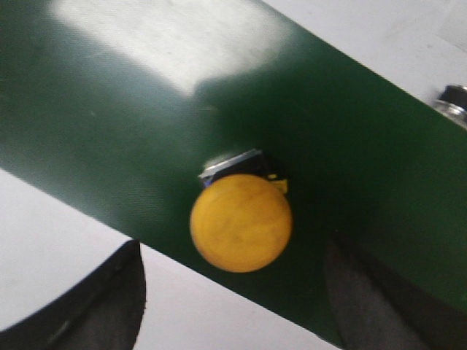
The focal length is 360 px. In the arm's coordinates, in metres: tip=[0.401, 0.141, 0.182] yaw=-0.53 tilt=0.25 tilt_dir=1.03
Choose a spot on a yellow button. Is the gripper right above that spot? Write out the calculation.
Yellow button: at (241, 222)
Going straight down, the gripper lands at: (239, 233)
Error right in the picture ≈ 0.001 m
Error up in the picture ≈ 0.004 m
Picture right, in the arm's axes = (cos(yaw), sin(yaw)) = (cos(-0.53), sin(-0.53)) = (0.863, -0.506)
Picture up, in the arm's axes = (-sin(yaw), cos(yaw)) = (0.506, 0.863)
Move = error right · picture right + error up · picture up = 0.001 · (0.863, -0.506) + 0.004 · (0.506, 0.863) = (0.003, 0.003) m
Goal = tip + move = (0.401, 0.141) + (0.003, 0.003) = (0.404, 0.144) m
Length of the move = √(0.003² + 0.003²) = 0.004 m
Lined up (within 0.02 m)? 0.004 < 0.02, so yes
